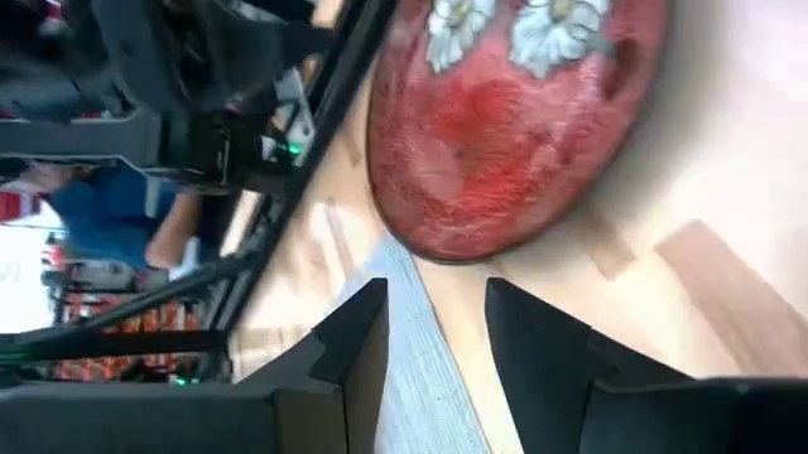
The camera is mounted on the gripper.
the plate @ (505, 114) lateral offset from jaws (inches) ... right: 1.9
the plate @ (505, 114) observed depth (inches) ... 9.0
the plate @ (505, 114) up/down from approach axis (gripper frame) (inches) ... up: 1.4
